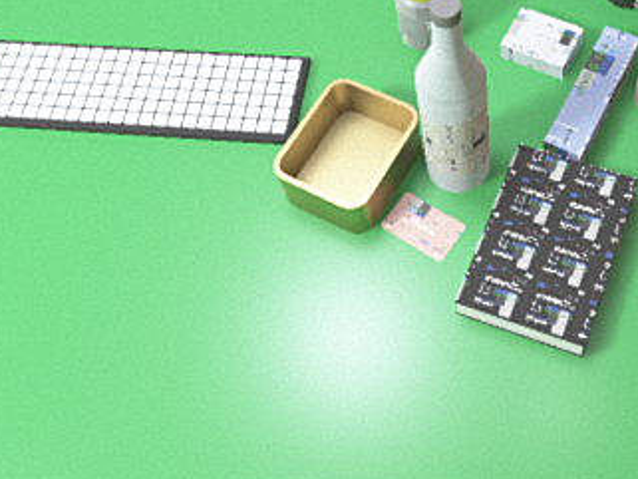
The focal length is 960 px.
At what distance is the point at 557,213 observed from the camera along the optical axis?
1.063 meters

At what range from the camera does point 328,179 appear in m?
1.168

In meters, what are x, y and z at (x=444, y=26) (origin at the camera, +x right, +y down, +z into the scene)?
(0.117, -0.201, 0.889)

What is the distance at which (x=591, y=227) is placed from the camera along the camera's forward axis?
104.8cm

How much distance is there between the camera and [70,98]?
1.269 meters

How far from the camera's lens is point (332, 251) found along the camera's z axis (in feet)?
3.700

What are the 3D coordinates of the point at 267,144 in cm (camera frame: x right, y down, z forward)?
(-6.4, -11.9, 120.6)

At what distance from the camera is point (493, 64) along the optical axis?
1206 mm

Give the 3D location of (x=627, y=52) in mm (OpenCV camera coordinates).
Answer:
(380, -230, 1135)

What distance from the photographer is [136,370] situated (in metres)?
1.105

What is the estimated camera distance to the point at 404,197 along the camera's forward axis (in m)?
1.142

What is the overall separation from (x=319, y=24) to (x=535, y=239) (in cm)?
44.1

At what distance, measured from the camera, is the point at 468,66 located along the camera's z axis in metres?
0.946
